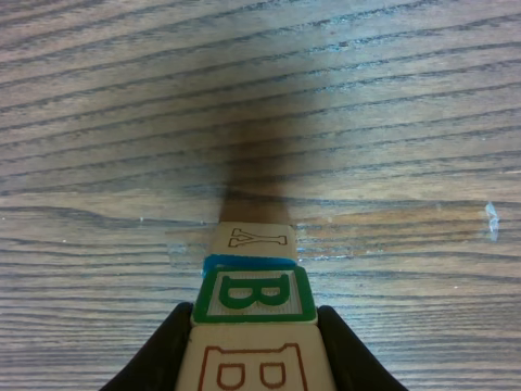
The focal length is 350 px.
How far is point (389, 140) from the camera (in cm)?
13.0
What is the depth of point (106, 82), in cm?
12.7
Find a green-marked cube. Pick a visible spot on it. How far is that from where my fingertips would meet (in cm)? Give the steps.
Where the fingertips would meet: at (265, 323), depth ≈ 9.5 cm
Green-marked cube: at (263, 294), depth ≈ 9.2 cm
Forward = object depth - fingertip depth = 9.2 - 9.5 = -0.3 cm
Right of the fingertips ≈ -0.1 cm
Down from the fingertips ≈ -0.9 cm
Total distance = √(forward² + right² + down²) = √((-0.3)² + (-0.1)² + (-0.9)²) = 1.0 cm
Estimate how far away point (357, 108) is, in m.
0.127
